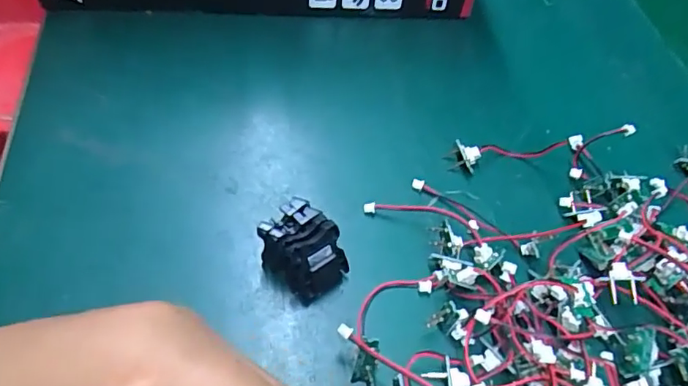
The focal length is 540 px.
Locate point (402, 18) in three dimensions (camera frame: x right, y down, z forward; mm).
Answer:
(34, -102, 312)

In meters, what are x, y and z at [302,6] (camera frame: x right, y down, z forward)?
(-0.023, -0.106, 0.304)

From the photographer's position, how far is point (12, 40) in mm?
878

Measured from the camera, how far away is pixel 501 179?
0.243 m

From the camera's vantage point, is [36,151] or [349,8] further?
[349,8]

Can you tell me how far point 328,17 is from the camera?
31.1cm

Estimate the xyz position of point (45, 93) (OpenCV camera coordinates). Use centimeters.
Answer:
(-13.6, -4.5, 24.4)

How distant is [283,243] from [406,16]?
0.588 ft

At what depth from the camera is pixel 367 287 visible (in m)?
0.206

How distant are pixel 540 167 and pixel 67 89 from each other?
222 mm

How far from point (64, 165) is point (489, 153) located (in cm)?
18.9

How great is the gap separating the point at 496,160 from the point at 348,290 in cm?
9.8

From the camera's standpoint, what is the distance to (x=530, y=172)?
0.807ft

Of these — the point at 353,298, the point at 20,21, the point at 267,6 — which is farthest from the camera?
the point at 20,21

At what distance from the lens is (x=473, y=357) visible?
0.190m

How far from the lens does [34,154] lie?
9.02 inches

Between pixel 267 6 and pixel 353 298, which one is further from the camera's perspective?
pixel 267 6

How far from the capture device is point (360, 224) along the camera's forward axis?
0.225m

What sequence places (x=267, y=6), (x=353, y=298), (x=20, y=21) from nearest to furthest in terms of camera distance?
(x=353, y=298)
(x=267, y=6)
(x=20, y=21)

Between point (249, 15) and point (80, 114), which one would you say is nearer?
point (80, 114)

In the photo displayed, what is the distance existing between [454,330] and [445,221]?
0.047 meters

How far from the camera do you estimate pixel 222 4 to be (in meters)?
0.298

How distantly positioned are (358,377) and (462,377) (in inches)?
1.39
